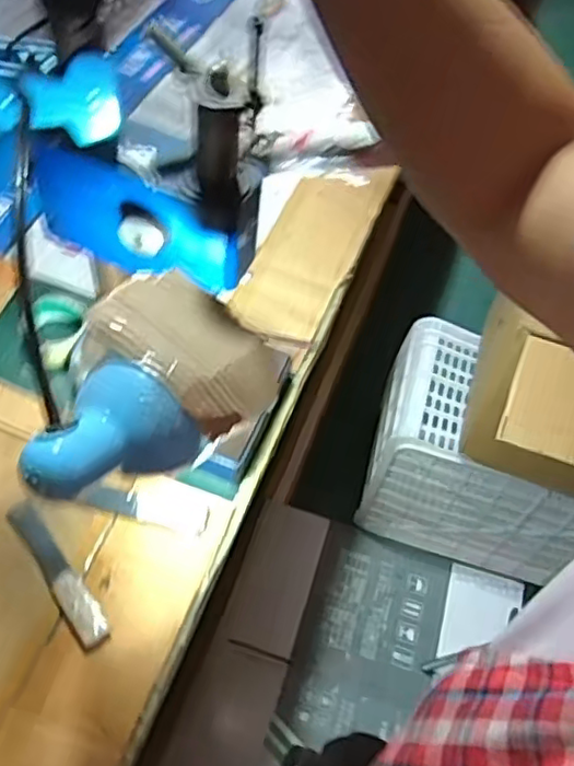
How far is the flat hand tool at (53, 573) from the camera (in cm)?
73.1
